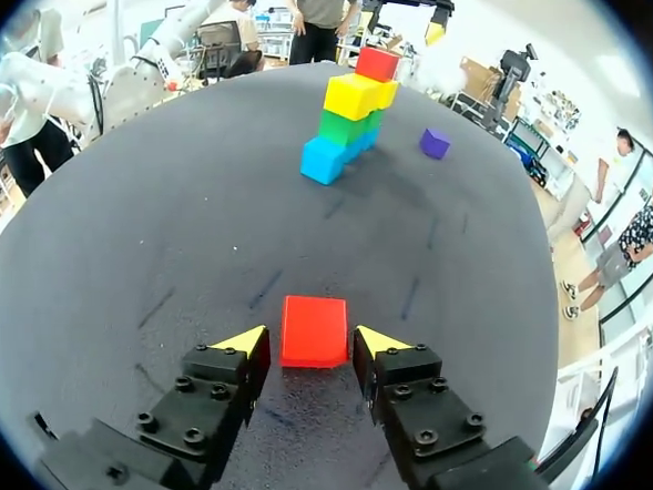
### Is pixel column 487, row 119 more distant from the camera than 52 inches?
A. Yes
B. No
A

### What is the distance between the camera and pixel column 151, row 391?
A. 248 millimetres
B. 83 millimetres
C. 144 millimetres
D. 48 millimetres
B

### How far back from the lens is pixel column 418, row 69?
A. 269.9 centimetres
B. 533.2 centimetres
A

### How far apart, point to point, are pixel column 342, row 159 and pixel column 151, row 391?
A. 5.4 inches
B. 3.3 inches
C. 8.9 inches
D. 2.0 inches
C

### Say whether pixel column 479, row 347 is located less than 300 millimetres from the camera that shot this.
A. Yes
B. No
A

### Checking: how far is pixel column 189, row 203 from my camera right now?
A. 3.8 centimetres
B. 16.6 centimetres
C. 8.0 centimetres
B

